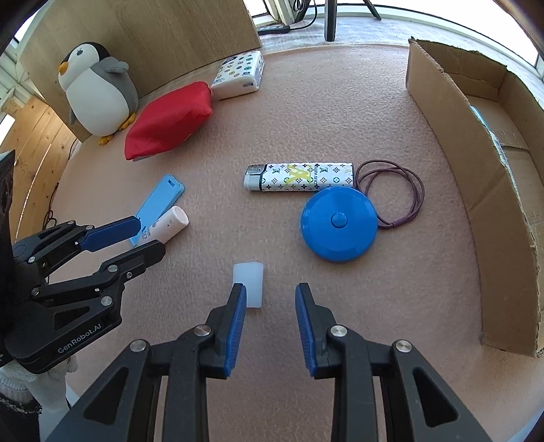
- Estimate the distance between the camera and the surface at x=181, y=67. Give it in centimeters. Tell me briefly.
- I'd say 29.5 cm.
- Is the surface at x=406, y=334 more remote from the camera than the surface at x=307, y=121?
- no
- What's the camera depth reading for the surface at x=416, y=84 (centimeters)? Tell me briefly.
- Its depth is about 14.0 cm.
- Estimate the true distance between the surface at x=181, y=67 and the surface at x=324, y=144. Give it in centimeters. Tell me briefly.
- It comes to 32.4 cm.
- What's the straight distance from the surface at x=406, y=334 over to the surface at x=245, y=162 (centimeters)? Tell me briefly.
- That's roughly 18.1 cm.
